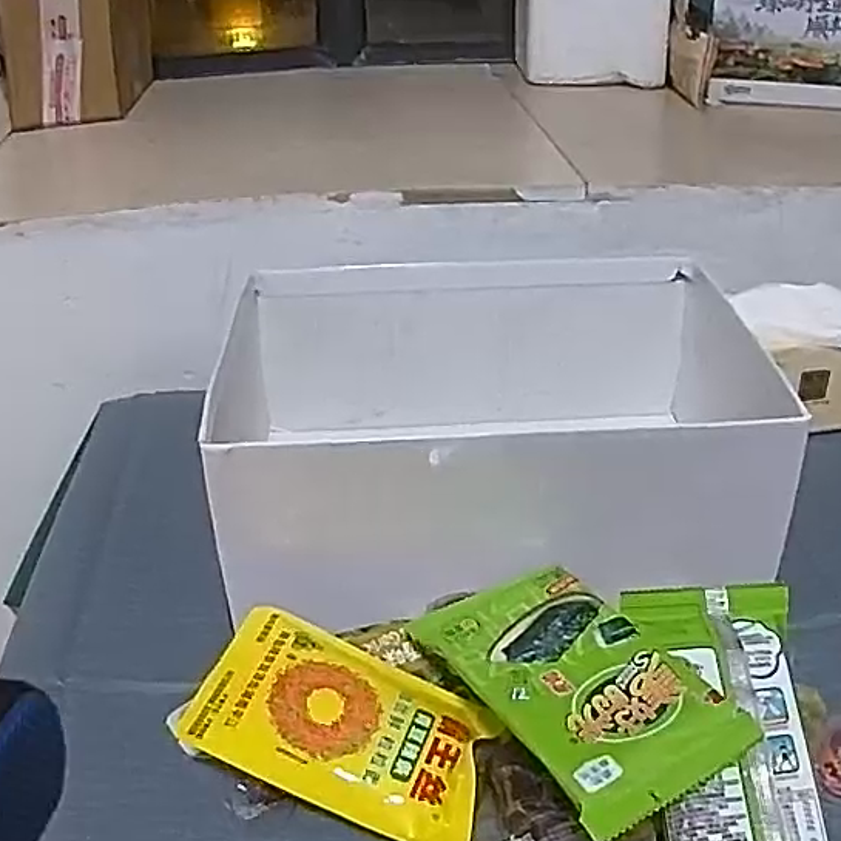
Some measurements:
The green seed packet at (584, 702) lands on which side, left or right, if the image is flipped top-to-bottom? right
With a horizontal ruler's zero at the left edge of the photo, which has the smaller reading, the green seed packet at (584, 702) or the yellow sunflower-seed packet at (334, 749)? the yellow sunflower-seed packet
